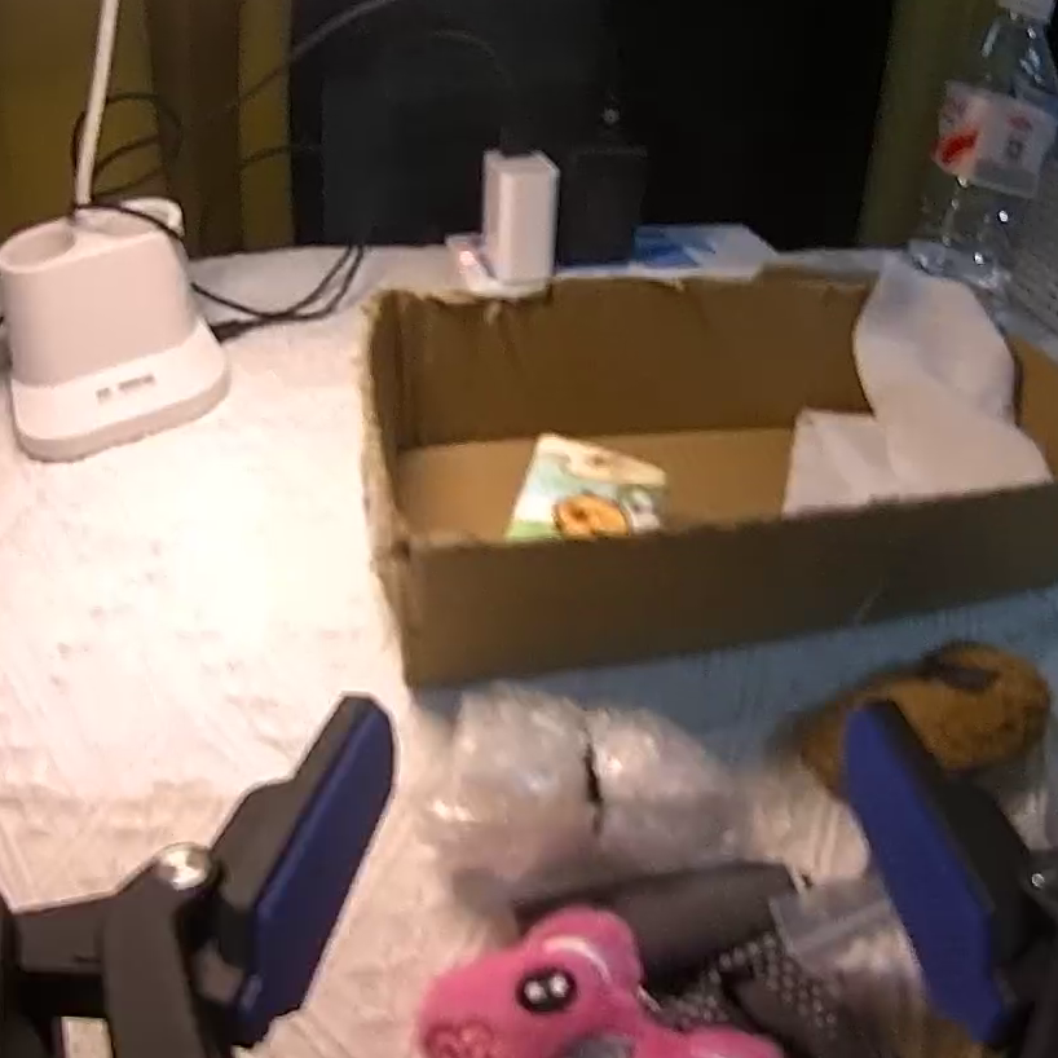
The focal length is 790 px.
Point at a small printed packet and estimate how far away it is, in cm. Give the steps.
Position in the image: (585, 486)
Endpoints: (520, 489), (666, 489)
Size in pixels = 666 − 520 = 146 px
True size ≈ 4.8 cm
Depth = focal length × true size ÷ size in pixels = 790 × 4.8 ÷ 146 = 26.0 cm
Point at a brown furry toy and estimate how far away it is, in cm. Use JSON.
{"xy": [968, 700], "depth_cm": 19.3}
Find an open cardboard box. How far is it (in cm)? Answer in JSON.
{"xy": [746, 569], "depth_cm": 21.0}
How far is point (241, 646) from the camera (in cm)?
22.3
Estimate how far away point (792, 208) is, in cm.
105.0
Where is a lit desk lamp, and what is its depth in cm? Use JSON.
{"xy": [114, 325], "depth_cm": 29.5}
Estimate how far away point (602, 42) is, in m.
0.76
